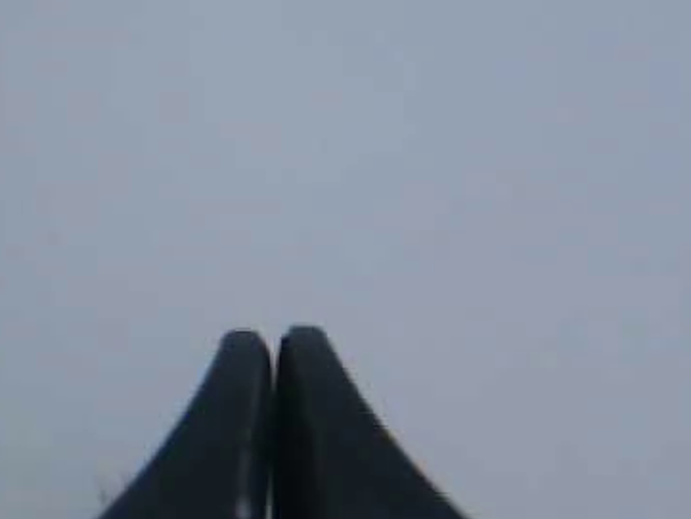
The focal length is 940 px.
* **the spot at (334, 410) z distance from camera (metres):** 0.098
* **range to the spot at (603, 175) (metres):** 0.476
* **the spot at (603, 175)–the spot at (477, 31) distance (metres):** 0.094
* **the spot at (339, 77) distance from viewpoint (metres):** 0.466
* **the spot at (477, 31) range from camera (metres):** 0.469
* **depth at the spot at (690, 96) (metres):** 0.477
